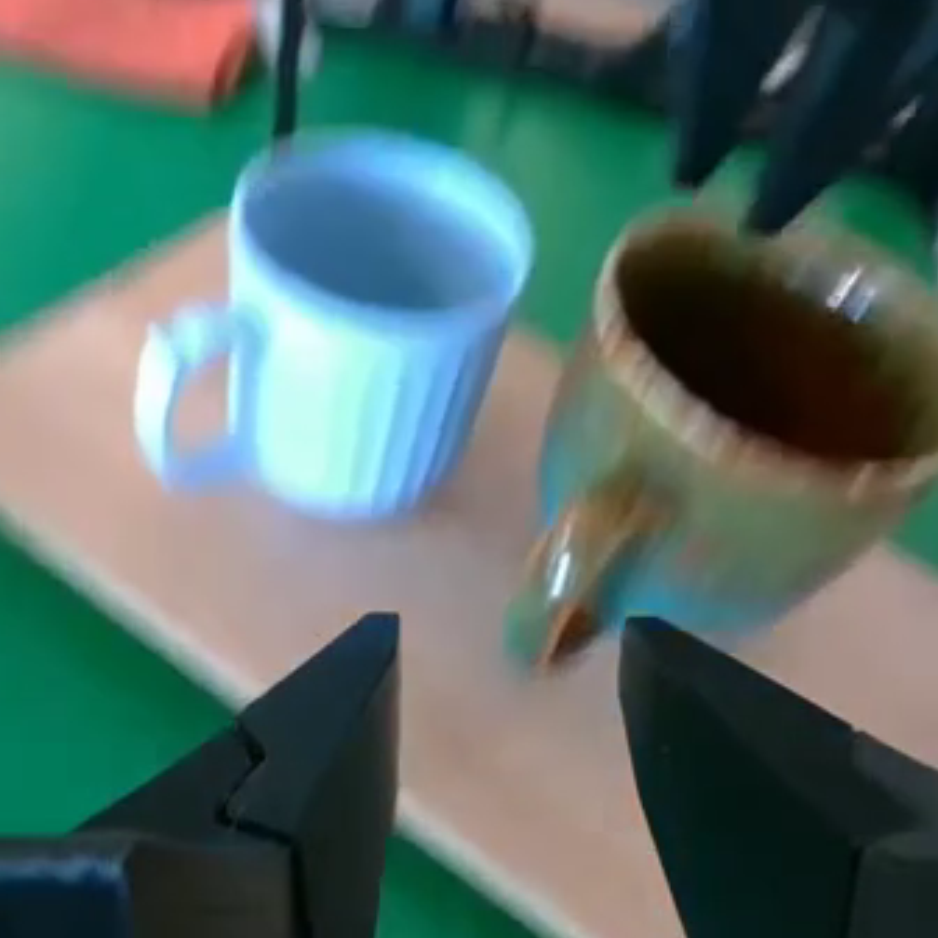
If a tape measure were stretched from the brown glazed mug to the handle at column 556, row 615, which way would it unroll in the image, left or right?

left

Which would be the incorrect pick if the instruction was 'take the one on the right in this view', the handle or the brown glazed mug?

the handle

